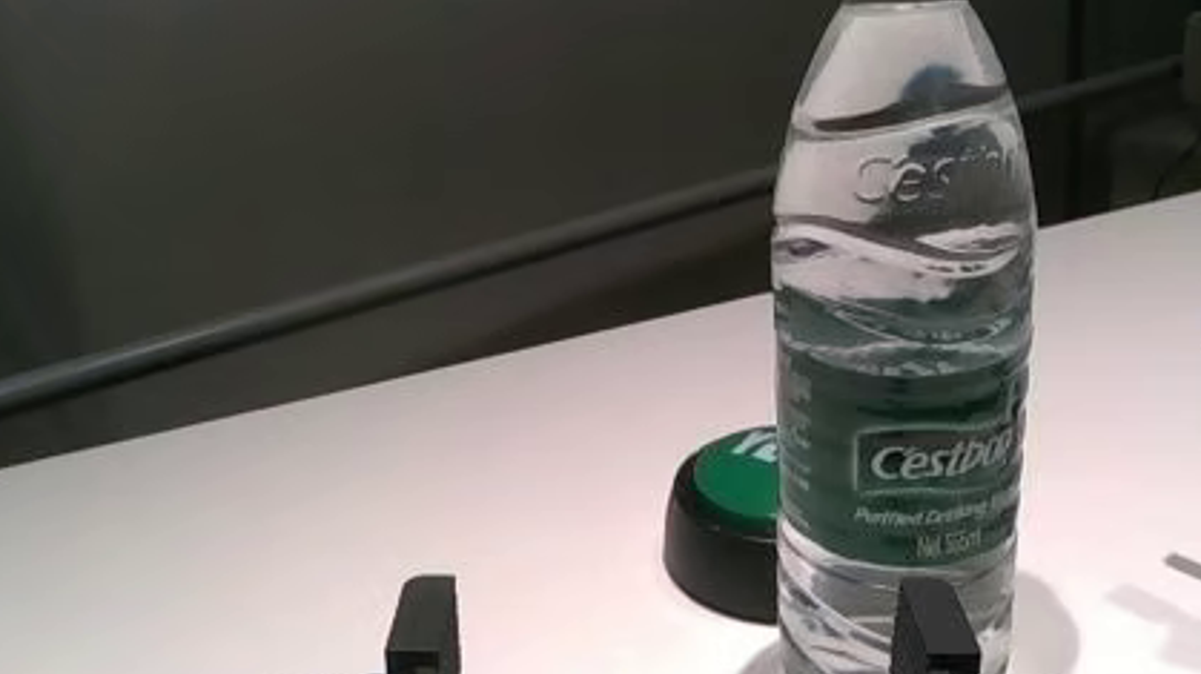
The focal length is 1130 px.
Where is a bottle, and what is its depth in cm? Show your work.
Position in the image: (904, 205)
Edge pixels: (778, 319), (1027, 319)
Size in the image = 1027 − 778 = 249 px
Real size ≈ 5.9 cm
Depth = focal length × real size ÷ size in the image = 1130 × 5.9 ÷ 249 = 26.8 cm
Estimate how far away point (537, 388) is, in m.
0.525
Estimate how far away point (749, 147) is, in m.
1.156
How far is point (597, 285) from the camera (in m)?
1.115
